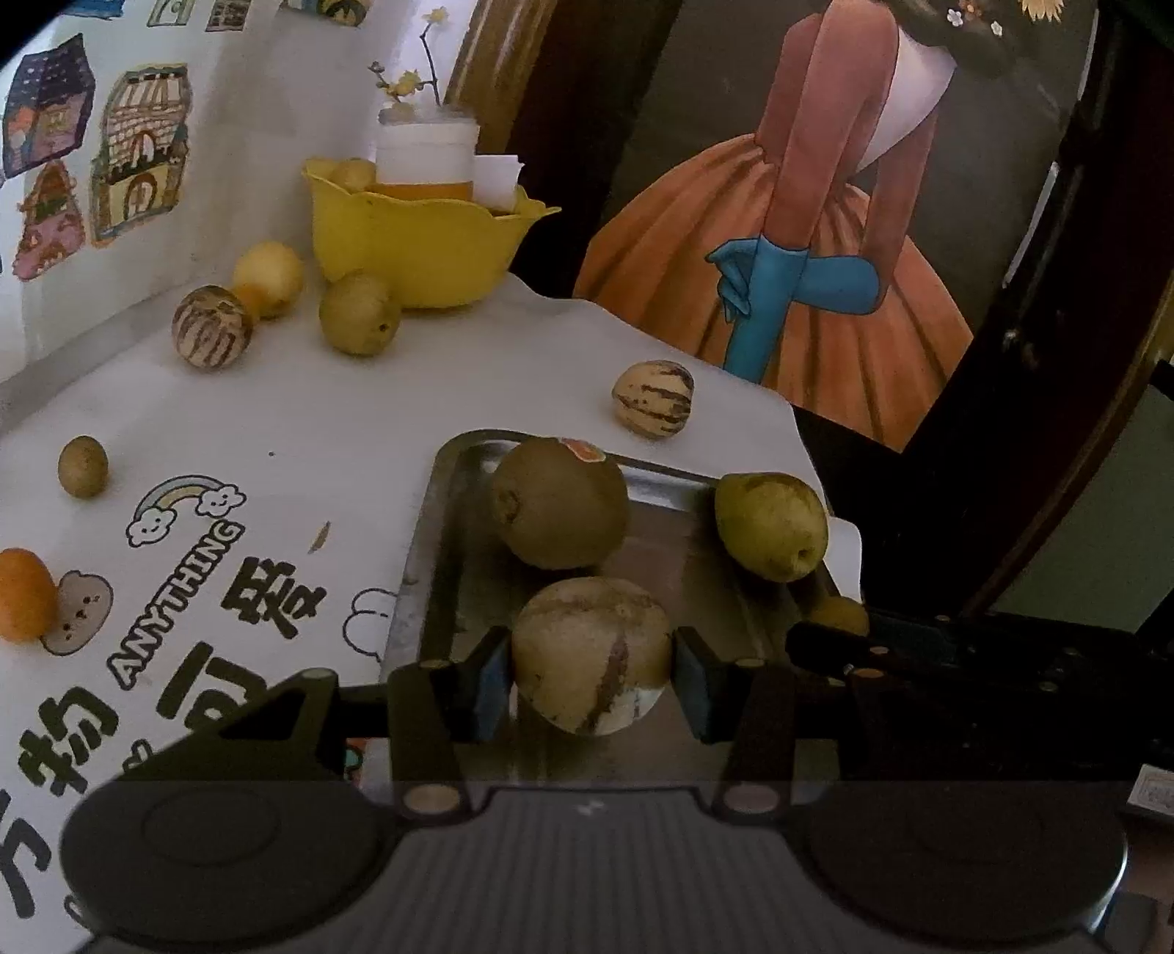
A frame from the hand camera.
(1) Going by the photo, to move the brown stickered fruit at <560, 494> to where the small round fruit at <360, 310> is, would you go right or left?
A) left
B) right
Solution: A)
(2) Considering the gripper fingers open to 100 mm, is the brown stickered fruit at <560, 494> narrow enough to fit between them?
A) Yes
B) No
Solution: A)
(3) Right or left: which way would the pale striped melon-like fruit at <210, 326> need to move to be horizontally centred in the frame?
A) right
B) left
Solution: A)
